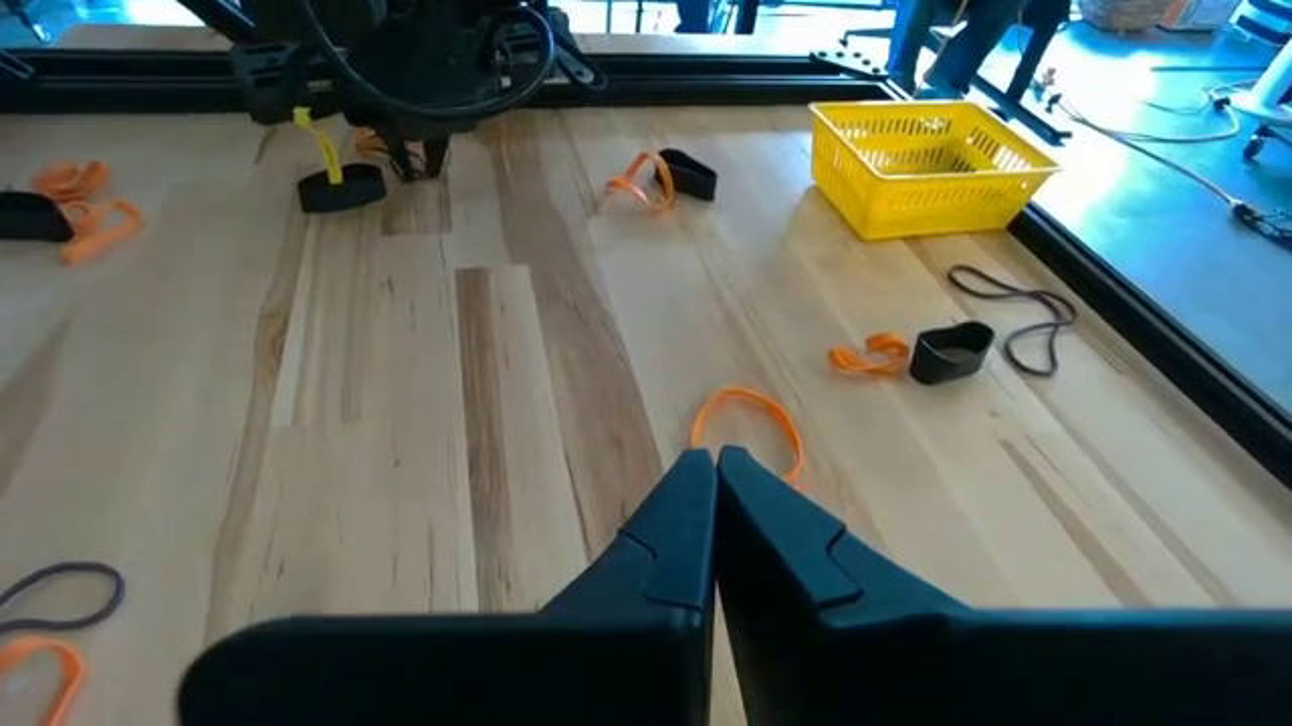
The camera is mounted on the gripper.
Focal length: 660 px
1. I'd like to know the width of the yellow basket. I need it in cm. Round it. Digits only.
17
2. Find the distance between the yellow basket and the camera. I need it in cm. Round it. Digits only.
43
